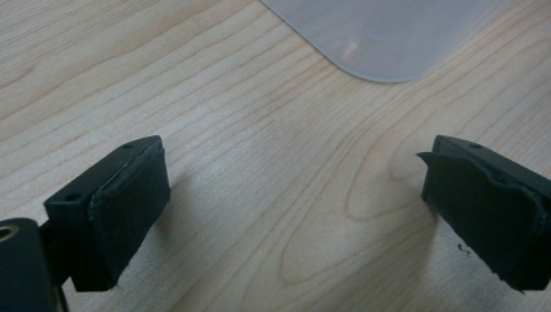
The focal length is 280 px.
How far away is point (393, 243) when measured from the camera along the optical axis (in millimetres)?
97

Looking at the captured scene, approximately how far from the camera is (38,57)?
0.123 m

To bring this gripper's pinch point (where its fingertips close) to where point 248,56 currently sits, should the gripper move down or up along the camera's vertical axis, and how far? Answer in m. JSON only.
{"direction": "up", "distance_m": 0.046}

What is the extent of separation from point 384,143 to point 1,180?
14.4 centimetres

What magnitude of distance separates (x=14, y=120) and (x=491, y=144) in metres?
0.190

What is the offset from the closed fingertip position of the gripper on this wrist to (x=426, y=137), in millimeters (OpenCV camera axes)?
(50, -10, 0)

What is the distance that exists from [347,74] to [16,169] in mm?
135

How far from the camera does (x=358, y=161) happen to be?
0.107 meters

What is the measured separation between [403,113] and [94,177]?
11.0 cm

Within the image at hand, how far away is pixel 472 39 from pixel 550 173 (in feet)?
0.218

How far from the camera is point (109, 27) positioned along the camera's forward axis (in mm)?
129

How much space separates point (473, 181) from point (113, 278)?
9.0 centimetres

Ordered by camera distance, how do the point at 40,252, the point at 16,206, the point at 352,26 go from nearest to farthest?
the point at 40,252, the point at 16,206, the point at 352,26

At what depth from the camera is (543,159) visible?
11.0 cm

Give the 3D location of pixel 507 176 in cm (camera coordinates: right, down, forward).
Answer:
(5.3, 0.5, 6.4)

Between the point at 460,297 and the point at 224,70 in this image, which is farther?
the point at 224,70

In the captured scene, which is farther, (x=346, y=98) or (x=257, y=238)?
(x=346, y=98)

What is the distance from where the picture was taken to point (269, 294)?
0.090 metres

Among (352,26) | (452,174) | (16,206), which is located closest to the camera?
(452,174)

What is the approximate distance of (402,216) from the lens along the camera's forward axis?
10.0 centimetres

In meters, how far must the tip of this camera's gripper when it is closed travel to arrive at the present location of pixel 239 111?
0.032

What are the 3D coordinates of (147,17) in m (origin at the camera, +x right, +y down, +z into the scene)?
(-0.060, -0.065, 0.132)

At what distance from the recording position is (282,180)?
0.342 feet

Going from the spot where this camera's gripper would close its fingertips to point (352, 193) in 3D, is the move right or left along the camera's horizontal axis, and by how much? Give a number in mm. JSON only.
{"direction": "right", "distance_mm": 18}

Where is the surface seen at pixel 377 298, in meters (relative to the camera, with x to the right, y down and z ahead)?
(0.033, 0.046, 0.090)

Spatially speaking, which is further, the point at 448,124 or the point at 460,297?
the point at 448,124

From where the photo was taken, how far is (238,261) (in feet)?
0.308
